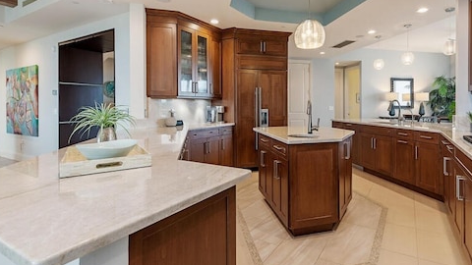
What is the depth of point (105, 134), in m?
1.579
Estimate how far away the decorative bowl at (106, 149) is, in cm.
133.5
